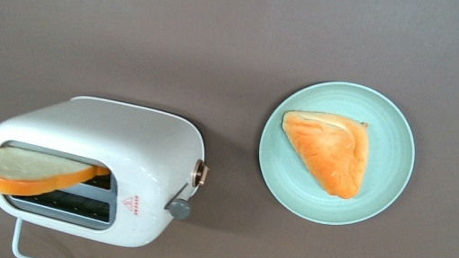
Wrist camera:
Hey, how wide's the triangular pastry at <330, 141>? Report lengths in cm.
about 9.7 centimetres

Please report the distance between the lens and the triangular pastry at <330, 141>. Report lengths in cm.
about 43.2 centimetres

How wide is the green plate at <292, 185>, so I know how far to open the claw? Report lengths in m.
about 0.201 metres

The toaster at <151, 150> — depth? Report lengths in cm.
about 38.0 centimetres

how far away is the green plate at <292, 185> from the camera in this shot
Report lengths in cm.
about 49.6 centimetres

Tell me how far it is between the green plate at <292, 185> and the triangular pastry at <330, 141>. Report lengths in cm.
about 9.8 centimetres

